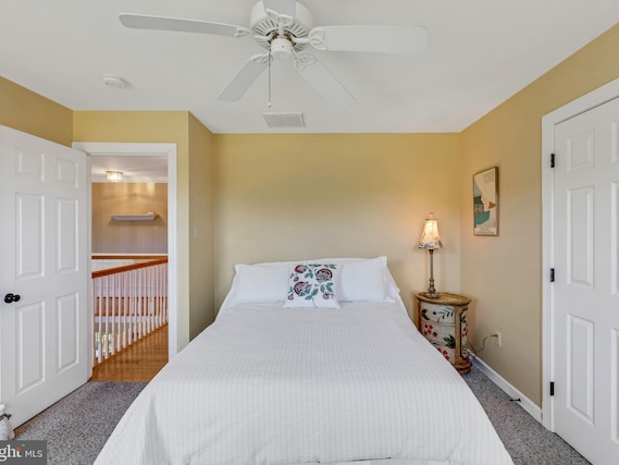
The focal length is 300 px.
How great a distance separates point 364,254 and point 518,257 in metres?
1.40

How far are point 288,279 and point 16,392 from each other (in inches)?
79.0

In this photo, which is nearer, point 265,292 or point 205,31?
point 205,31

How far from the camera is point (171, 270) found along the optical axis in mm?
2649

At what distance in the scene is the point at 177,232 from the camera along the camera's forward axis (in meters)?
2.68

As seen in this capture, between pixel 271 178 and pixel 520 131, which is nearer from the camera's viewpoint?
pixel 520 131

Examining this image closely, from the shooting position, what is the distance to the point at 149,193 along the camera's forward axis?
5.68 meters

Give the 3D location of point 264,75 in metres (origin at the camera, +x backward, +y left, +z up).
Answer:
(-2.05, 0.30, 1.07)

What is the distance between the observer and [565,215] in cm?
181

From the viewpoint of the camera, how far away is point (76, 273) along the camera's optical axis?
256 centimetres

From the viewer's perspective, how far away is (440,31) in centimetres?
154

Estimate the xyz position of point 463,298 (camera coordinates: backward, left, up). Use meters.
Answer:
(-2.78, -1.47, -0.63)

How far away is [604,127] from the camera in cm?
154

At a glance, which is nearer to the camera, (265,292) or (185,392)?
(185,392)

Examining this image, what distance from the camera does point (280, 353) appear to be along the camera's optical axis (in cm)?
160

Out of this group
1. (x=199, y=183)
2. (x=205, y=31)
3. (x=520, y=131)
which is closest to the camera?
(x=205, y=31)

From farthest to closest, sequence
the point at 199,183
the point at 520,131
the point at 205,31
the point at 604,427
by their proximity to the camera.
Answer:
the point at 199,183 → the point at 520,131 → the point at 604,427 → the point at 205,31

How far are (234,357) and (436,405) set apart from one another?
3.22ft

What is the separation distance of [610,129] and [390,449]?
6.35 feet

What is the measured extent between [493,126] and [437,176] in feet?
2.40

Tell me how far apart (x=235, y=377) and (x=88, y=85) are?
2.31 m

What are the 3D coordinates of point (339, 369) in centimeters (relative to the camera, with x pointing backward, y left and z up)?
(-141, -15, -65)

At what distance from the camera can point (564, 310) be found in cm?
182
